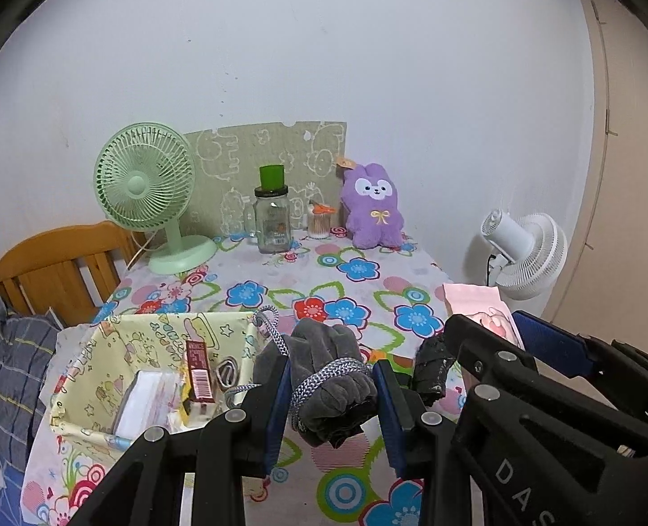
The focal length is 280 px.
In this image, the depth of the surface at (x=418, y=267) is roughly 21.8 in.
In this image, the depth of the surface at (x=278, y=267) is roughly 21.8 in.
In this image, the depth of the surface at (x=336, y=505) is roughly 6.8 in.
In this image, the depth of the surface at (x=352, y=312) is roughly 16.6 in.
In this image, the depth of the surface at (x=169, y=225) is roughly 21.7 in.
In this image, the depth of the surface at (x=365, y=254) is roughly 23.8 in.
